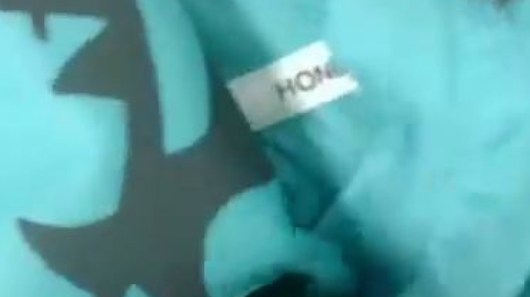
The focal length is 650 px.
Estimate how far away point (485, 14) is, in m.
0.114
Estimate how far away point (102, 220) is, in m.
0.124
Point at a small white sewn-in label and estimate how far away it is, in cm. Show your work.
Pixel: (302, 82)
Edges: (240, 109), (333, 67)
Size in pixels = sqrt((333 - 240)**2 + (109 - 67)**2) = 102 px
Actual size ~ 2.1 cm
Depth = focal length * actual size / size in pixels = 650 * 2.1 / 102 = 13.4 cm
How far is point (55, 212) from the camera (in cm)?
12.4
